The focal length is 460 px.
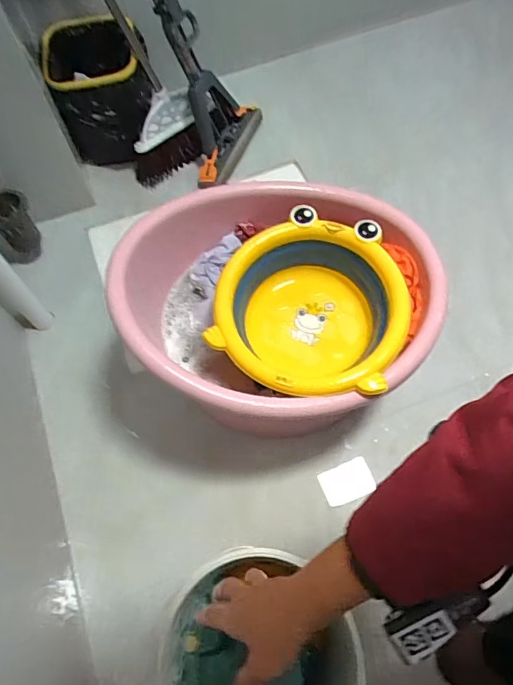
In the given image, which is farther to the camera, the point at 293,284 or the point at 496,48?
the point at 496,48

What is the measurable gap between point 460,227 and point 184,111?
2.685 feet

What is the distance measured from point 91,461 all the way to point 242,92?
96.1cm

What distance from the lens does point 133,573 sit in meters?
0.868

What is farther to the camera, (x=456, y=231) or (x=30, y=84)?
(x=456, y=231)

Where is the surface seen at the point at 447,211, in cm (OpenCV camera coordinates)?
(55.0, -37.5, 134.3)

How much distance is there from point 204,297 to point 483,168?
3.132ft

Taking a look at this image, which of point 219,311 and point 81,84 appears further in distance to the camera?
point 81,84

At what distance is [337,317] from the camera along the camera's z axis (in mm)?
802

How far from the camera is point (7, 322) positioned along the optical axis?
968 mm

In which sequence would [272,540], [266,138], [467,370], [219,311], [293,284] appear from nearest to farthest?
1. [219,311]
2. [293,284]
3. [272,540]
4. [467,370]
5. [266,138]

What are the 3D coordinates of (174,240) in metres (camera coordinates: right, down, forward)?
(-0.144, -0.177, 0.802)

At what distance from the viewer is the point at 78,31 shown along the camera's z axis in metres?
1.076

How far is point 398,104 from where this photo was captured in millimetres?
1291

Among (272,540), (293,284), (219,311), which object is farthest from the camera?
(272,540)

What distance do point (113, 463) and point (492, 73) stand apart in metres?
1.435

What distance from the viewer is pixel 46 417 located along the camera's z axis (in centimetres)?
94.6

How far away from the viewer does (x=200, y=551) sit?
0.908m

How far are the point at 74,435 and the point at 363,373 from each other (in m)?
0.618

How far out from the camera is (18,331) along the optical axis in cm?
98.8

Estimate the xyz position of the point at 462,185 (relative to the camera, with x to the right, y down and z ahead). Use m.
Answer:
(0.585, -0.444, 1.327)

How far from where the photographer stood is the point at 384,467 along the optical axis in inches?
36.71

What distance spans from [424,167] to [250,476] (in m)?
0.992
